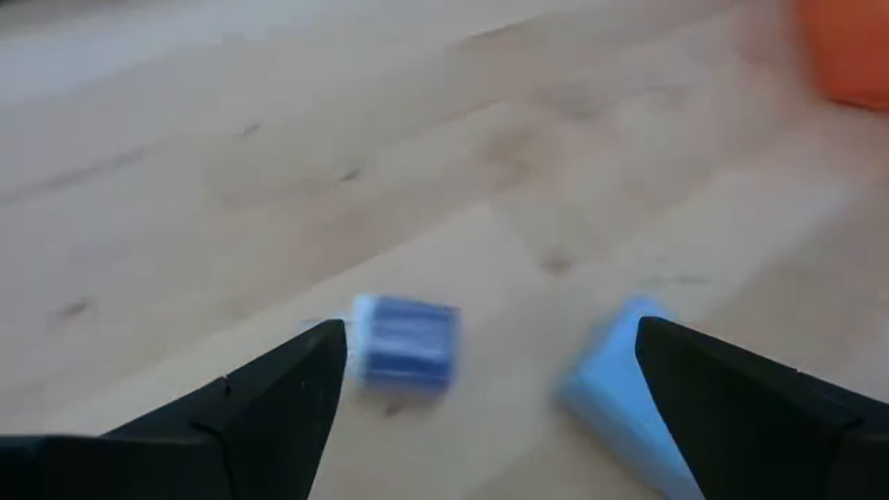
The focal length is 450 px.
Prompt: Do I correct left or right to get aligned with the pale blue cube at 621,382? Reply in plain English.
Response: Easy: right.

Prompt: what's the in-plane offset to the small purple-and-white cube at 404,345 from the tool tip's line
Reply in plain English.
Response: Needs 0.024 m to the left and 0.018 m down to point at the small purple-and-white cube at 404,345.

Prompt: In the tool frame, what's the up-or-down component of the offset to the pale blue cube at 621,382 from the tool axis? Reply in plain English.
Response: About 0.034 m down.

